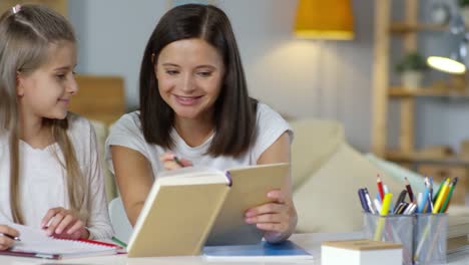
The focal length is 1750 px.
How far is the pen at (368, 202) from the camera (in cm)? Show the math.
Edge pixels: (363, 187), (373, 213)
True span parallel to the image plane ≈ 5.7 cm
Apparent span = √((373 - 363)² + (213 - 187)²) = 28 px
Distance = focal length · true span / apparent span = 1750 · 5.7 / 28 = 356.2 cm
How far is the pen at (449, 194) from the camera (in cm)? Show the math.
Edge pixels: (456, 176), (442, 213)
True span parallel to the image plane ≈ 8.1 cm
Apparent span = √((456 - 442)² + (213 - 176)²) = 40 px
Distance = focal length · true span / apparent span = 1750 · 8.1 / 40 = 354.4 cm
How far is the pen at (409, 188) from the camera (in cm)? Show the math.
Edge pixels: (404, 177), (413, 202)
True span parallel to the image plane ≈ 5.6 cm
Apparent span = √((413 - 404)² + (202 - 177)²) = 27 px
Distance = focal length · true span / apparent span = 1750 · 5.6 / 27 = 363.0 cm
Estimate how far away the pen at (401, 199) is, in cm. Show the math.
Edge pixels: (404, 189), (396, 208)
True span parallel to the image plane ≈ 4.3 cm
Apparent span = √((404 - 396)² + (208 - 189)²) = 21 px
Distance = focal length · true span / apparent span = 1750 · 4.3 / 21 = 358.3 cm
